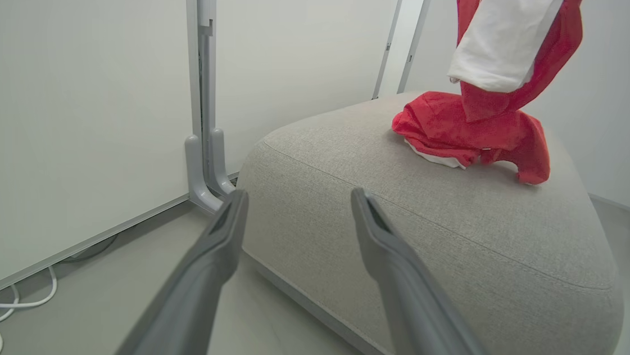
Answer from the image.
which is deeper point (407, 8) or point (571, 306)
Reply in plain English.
Point (407, 8) is deeper.

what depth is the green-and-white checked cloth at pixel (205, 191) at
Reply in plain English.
I don't see any green-and-white checked cloth in this image.

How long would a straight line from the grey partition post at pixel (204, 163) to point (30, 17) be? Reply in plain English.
Somewhere around 449 mm.

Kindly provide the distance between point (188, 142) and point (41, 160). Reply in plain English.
They're about 283 mm apart.

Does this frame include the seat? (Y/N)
Y.

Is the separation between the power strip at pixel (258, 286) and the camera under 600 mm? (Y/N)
I can't spot any power strip.

